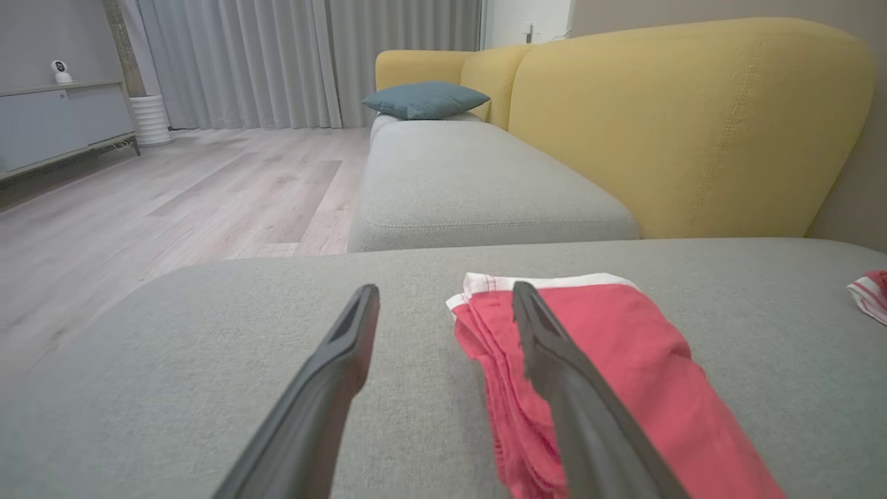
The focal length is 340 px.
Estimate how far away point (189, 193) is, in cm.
167.3
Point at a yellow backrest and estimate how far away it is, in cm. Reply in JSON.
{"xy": [703, 115], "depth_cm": 55.0}
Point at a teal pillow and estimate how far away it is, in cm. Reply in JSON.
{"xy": [432, 99], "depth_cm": 156.9}
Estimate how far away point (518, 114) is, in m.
1.400
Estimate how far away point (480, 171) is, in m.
0.744
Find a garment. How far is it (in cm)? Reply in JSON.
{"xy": [635, 347], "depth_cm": 19.0}
